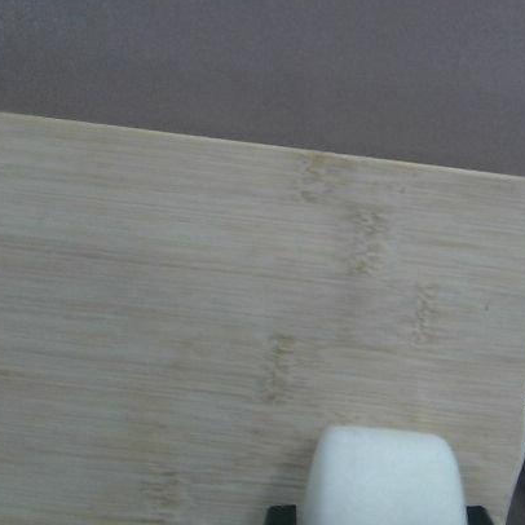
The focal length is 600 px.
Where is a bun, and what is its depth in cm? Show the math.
Pixel: (384, 475)
Edges: (309, 475), (460, 475)
Span in the image = 460 − 309 = 151 px
Physical span ≈ 3.6 cm
Distance = focal length × physical span / span in the image = 600 × 3.6 / 151 = 14.3 cm
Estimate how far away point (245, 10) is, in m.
0.197
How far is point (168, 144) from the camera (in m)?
0.176
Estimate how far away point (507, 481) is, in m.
0.167
